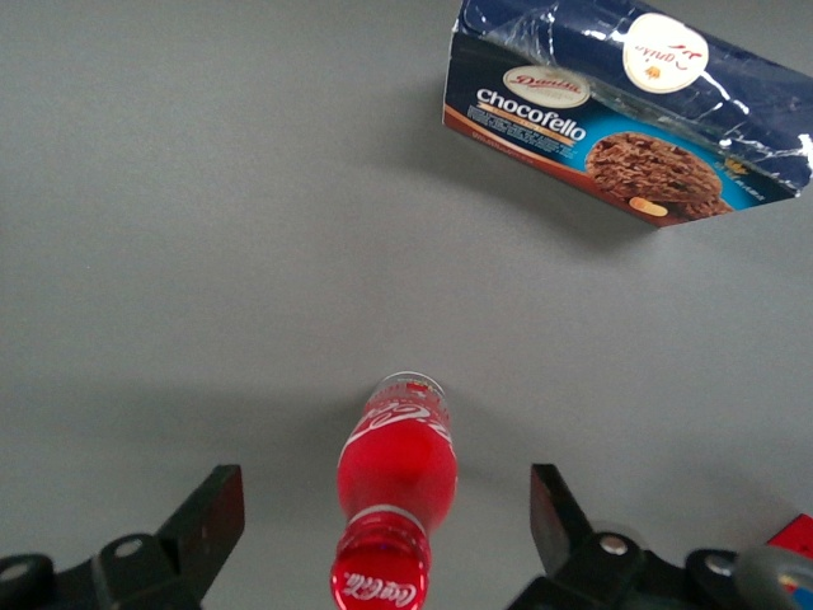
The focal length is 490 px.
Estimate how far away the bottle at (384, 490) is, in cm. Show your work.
True size ≈ 4.7 cm
Endpoints: (338, 488), (452, 495)
Size in the image = √((452 − 338)² + (495 − 488)²) = 114 px
Distance = focal length × true size / size in the image = 490 × 4.7 / 114 = 20.2 cm
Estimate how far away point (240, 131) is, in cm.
31.7
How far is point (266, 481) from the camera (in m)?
0.33
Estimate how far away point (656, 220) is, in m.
0.30
